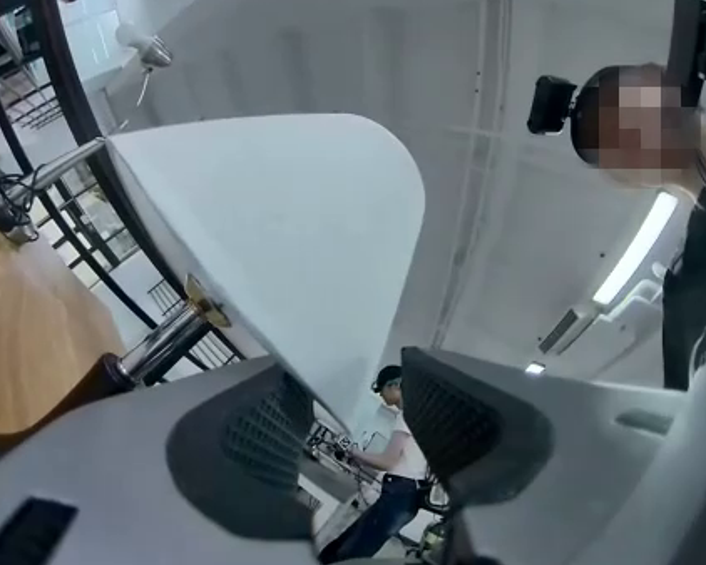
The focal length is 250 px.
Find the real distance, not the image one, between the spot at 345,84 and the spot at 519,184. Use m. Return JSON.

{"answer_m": 2.20}

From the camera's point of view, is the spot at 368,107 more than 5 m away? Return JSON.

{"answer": false}

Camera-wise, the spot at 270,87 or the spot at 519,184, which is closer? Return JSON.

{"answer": "spot at 519,184"}

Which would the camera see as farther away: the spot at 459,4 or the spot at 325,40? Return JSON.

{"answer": "spot at 325,40"}

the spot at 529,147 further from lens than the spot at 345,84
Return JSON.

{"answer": false}

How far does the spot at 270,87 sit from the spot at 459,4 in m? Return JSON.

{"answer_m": 2.79}

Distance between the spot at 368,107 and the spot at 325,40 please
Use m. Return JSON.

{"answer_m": 0.94}

